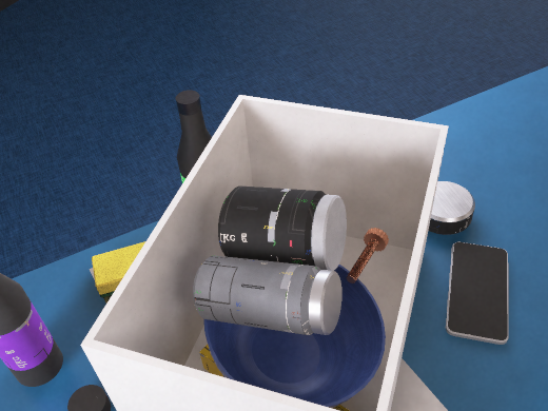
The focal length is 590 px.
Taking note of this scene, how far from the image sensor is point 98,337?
51.4cm

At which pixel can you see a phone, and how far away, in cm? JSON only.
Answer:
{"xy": [478, 293], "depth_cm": 77.1}

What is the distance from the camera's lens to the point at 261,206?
1.992 feet

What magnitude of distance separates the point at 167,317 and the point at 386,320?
11.20 inches

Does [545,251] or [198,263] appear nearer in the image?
[198,263]

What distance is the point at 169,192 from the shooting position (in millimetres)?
2210

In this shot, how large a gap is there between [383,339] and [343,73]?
221.4cm

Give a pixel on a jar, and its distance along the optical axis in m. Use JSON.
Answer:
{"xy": [284, 226], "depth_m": 0.590}

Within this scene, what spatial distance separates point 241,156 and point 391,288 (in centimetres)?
26.7

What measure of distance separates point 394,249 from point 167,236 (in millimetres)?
365

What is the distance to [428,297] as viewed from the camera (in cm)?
78.1

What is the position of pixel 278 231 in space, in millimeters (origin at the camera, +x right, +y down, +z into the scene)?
(5, 26, 592)

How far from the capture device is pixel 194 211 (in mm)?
664

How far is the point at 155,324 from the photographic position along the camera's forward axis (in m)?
0.62

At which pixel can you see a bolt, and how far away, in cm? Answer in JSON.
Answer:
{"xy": [373, 243], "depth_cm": 70.6}

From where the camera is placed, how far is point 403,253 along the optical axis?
83.2 centimetres

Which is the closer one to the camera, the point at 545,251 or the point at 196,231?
the point at 196,231

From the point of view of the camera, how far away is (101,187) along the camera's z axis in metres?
2.25

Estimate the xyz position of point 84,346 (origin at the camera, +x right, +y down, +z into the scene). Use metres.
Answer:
(-0.162, 0.120, 0.501)
